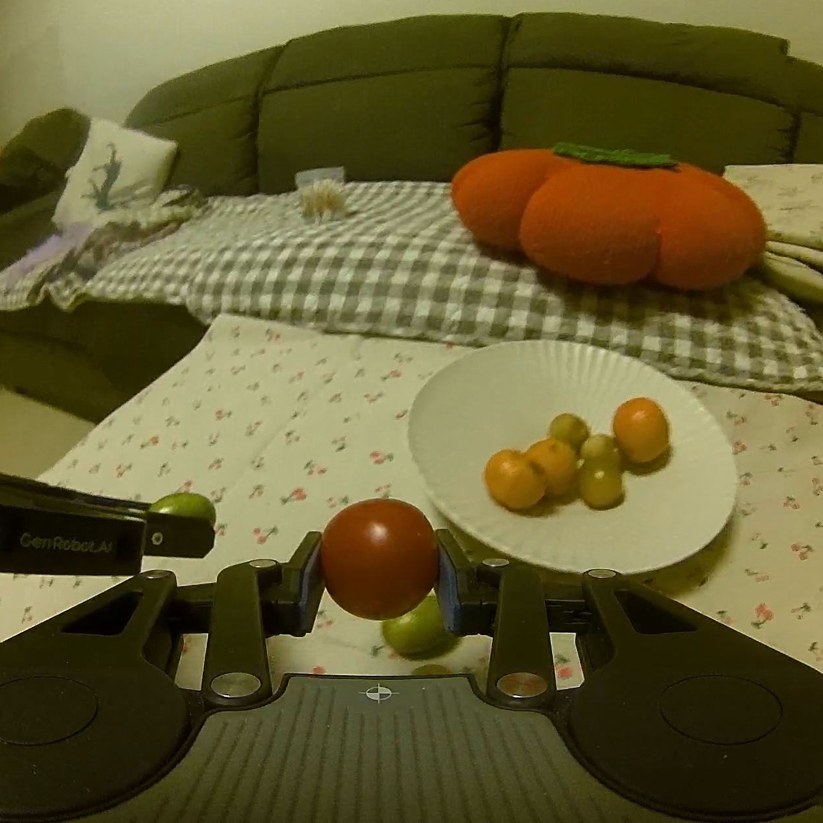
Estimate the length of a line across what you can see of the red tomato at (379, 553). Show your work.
Actual size ≈ 3.1 cm
Edges: (379, 499), (379, 619)
Size in the image = 619 − 499 = 120 px
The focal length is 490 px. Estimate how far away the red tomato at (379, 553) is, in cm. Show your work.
Distance from the camera = focal length × actual size / size in the image = 490 × 3.1 / 120 = 12.7 cm
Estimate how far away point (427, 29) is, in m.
0.793
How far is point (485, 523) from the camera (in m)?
0.239
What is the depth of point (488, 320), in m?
0.430
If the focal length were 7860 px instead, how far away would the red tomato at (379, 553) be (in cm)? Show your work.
Distance from the camera = focal length × actual size / size in the image = 7860 × 3.1 / 120 = 203.1 cm
